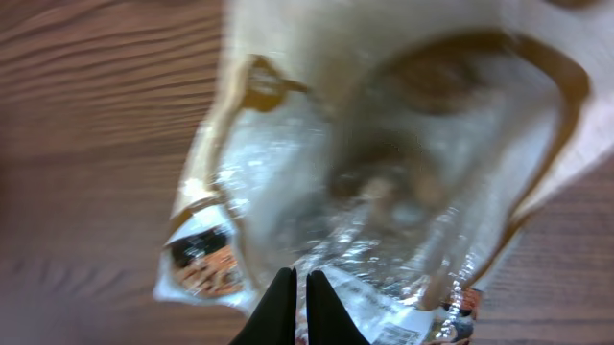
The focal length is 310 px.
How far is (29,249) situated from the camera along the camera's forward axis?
0.251 m

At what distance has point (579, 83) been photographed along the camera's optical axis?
0.102 m

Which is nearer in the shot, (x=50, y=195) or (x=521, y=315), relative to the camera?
(x=521, y=315)

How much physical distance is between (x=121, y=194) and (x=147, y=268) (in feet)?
0.183

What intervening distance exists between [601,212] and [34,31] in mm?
278

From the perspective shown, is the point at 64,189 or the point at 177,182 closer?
the point at 177,182

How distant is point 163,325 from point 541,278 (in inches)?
9.36

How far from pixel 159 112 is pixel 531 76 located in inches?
6.41

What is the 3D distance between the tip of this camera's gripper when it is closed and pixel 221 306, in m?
0.130

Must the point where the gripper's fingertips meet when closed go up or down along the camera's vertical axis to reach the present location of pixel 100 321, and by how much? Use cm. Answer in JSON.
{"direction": "down", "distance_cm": 9.1}

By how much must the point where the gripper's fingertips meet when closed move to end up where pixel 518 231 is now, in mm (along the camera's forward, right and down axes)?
(30, 87, -10)

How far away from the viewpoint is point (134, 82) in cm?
15.9

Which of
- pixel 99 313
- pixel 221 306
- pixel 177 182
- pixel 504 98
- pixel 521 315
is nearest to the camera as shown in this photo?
pixel 504 98

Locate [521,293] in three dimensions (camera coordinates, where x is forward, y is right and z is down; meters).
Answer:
(0.134, 0.095, 0.054)

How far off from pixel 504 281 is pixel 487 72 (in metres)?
0.090

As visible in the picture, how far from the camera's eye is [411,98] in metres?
0.118

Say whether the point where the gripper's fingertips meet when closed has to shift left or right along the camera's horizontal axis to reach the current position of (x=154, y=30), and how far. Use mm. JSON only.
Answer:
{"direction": "left", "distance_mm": 70}

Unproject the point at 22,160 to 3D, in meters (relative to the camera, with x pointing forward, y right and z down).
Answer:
(0.212, -0.193, -0.007)

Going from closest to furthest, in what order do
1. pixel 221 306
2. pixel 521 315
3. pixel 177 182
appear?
pixel 521 315 < pixel 177 182 < pixel 221 306

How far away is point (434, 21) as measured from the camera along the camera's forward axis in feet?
0.357

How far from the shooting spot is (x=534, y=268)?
0.129m

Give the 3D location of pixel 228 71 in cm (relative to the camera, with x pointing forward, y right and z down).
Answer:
(13.9, -3.4, -4.5)

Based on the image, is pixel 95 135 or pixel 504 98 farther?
pixel 95 135

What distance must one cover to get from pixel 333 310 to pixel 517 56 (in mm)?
103

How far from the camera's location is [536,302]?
0.134 m

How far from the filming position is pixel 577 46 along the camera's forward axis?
0.099 meters

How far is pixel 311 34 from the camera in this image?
0.401 feet
